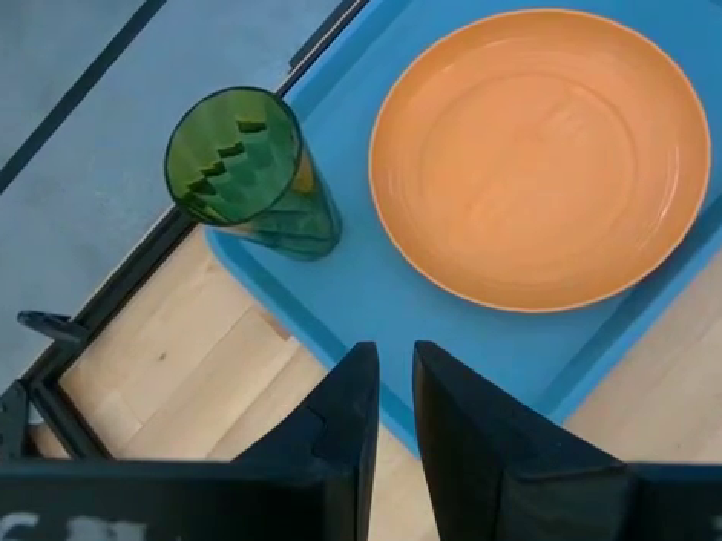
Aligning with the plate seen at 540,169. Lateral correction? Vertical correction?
Move 14.7 centimetres right and 0.4 centimetres up to align with the plate seen at 540,169.
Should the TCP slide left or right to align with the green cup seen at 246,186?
I'm going with left.
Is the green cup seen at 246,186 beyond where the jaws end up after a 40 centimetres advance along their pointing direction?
no
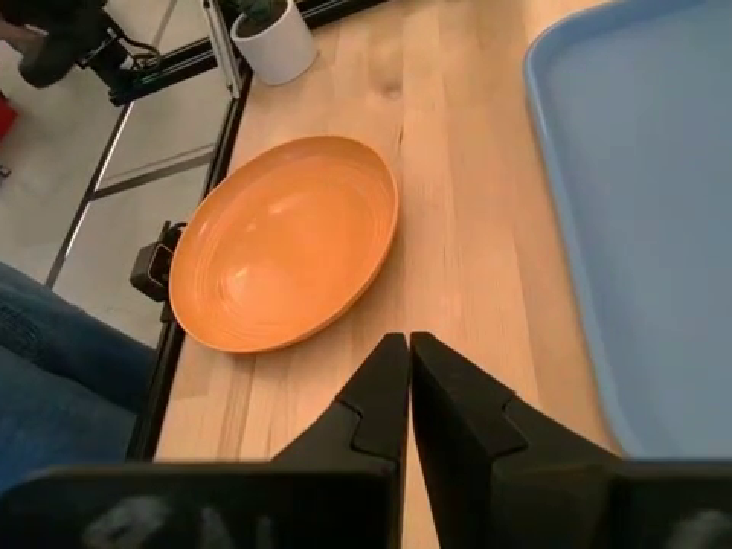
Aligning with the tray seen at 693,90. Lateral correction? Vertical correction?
Move 26.3 centimetres right and 5.6 centimetres up to align with the tray seen at 693,90.
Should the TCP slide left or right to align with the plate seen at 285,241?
I'm going with left.
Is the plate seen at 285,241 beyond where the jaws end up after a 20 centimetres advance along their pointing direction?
yes
